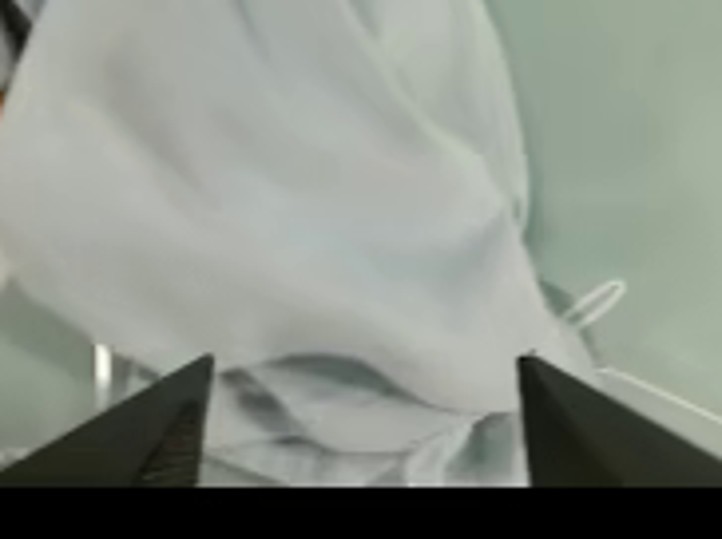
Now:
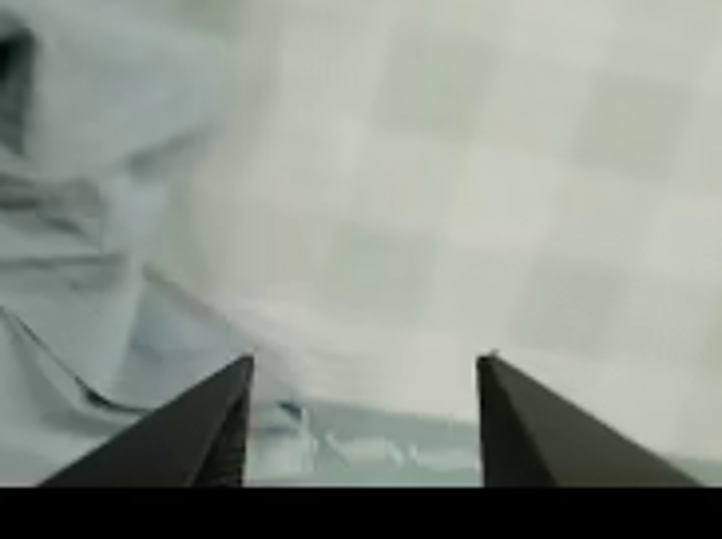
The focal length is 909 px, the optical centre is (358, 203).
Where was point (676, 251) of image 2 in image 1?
out of view
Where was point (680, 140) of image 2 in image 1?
out of view
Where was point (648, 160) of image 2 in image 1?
out of view
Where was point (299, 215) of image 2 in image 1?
out of view
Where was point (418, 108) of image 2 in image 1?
out of view
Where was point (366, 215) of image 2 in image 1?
out of view
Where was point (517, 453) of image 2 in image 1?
on the gripper
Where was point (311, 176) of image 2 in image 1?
out of view
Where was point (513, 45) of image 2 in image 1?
out of view
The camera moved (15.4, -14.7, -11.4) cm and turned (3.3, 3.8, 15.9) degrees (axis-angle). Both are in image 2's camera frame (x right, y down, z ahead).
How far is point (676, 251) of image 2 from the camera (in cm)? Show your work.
Match in image 1: out of view, so can't triangulate
Depth by eye ≈ 37.0 cm
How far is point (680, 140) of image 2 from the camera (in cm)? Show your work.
Match in image 1: out of view, so can't triangulate
Depth by eye ≈ 35.4 cm
